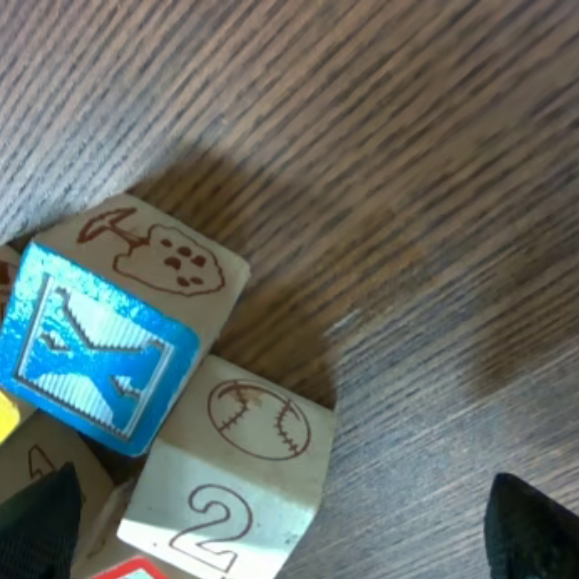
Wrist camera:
A lid slides in horizontally and hides the circle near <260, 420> only after hiding the blue block near <96, 357>. From which side of the image does it enter: left or right?
Answer: left
If objects are stored in an array ordered by image column, with index 0 at the left, which gets index 0: the circle or the blue block near <96, 357>?
Answer: the blue block
